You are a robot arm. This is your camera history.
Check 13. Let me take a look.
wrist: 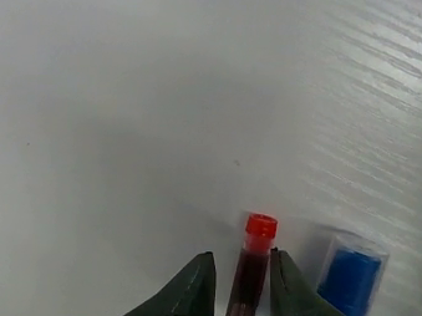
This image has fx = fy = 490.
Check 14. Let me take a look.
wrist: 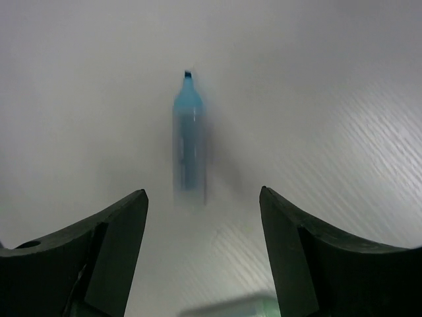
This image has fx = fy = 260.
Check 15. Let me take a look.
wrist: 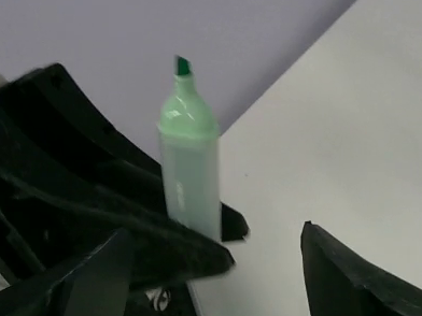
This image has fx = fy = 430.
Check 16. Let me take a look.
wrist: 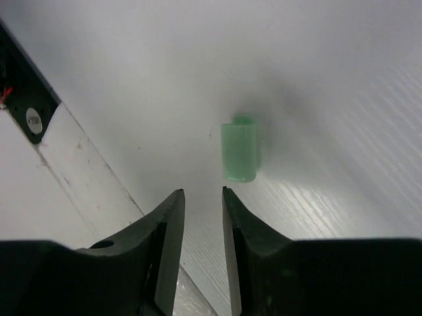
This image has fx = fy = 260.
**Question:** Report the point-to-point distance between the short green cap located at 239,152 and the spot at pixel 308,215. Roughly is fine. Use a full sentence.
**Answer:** A straight line from the short green cap located at 239,152 to the spot at pixel 308,215 would be 6 centimeters long.

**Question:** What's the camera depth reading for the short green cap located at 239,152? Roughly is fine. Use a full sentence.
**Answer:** The range from the camera to the short green cap located at 239,152 is 17 centimeters.

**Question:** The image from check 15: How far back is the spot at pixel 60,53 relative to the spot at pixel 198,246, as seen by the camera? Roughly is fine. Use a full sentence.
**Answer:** Along the optical axis, the spot at pixel 60,53 is offset behind the spot at pixel 198,246 by 36 centimeters.

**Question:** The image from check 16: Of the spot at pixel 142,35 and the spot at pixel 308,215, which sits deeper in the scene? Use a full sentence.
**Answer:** Depth comparison of the spot at pixel 142,35 and the spot at pixel 308,215: the farther is the spot at pixel 142,35.

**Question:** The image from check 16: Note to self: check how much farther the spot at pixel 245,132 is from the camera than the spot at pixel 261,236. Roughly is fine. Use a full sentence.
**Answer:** Taking the spot at pixel 261,236 as the reference, the spot at pixel 245,132 is farther away by 9 centimeters.

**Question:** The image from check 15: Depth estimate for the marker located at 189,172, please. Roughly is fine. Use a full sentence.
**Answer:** The marker located at 189,172 is at a depth of 16 centimeters.

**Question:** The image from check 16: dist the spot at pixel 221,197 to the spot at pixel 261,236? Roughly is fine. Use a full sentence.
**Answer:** Measured in 3D, the distance from the spot at pixel 221,197 to the spot at pixel 261,236 is 13 centimeters.

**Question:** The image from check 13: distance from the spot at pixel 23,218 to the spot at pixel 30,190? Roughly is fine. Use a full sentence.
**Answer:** Taking depth into account, the spot at pixel 23,218 and the spot at pixel 30,190 are 1 centimeter apart.

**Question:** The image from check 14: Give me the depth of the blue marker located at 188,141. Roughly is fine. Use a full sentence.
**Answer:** The distance between the lens and the blue marker located at 188,141 is 20 centimeters.

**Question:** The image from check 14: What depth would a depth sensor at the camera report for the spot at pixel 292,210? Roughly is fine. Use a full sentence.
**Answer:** The camera sees the spot at pixel 292,210 at a depth of 11 centimeters.

